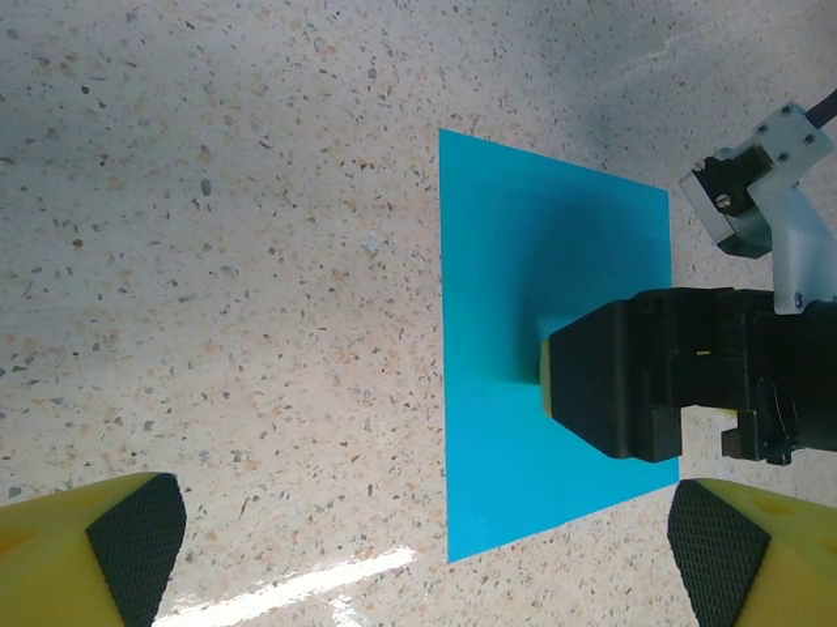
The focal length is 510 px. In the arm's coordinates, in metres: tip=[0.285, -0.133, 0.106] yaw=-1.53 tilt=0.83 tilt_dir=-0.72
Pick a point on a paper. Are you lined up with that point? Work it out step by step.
Paper: pixel (523, 302)
Where the gripper would land if lowered vertically: (253, 433)
Error right in the picture ≈ 0.130 m
Error up in the picture ≈ 0.053 m
Picture right, in the arm's axes = (cos(yaw), sin(yaw)) = (cos(-1.53), sin(-1.53)) = (0.041, -0.999)
Picture up, in the arm's axes = (-sin(yaw), cos(yaw)) = (0.999, 0.041)
Move = error right × picture right + error up × picture up = 0.130 × (0.041, -0.999) + 0.053 × (0.999, 0.041) = (0.058, -0.128) m
Target = tip + move = (0.285, -0.133) + (0.058, -0.128) = (0.343, -0.261) m
Length of the move = √(0.058² + (-0.128)²) = 0.141 m
Lined up (within 0.02 m)? 0.141 ≥ 0.02, so no
